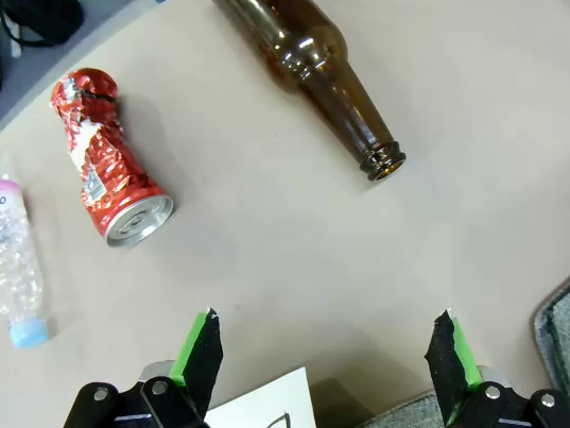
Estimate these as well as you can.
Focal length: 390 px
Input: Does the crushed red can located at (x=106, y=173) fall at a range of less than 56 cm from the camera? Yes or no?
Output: yes
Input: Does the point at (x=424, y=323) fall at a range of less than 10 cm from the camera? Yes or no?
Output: no
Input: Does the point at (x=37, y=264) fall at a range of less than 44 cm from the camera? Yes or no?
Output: yes
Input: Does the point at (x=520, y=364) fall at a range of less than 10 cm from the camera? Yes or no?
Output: no
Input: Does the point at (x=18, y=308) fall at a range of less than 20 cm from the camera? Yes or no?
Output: no
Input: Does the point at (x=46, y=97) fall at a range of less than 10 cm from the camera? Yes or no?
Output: no
